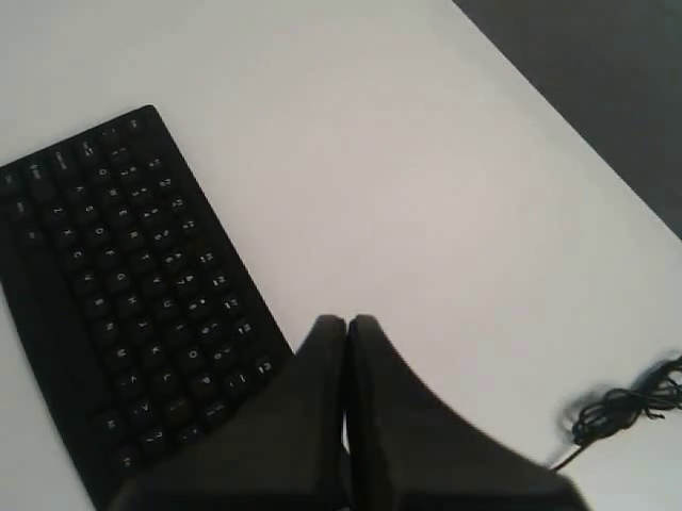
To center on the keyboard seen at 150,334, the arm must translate left.
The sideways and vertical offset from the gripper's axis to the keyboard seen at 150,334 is 12.1 cm to the left and 10.5 cm down.
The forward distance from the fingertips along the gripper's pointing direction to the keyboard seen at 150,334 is 19.6 cm.
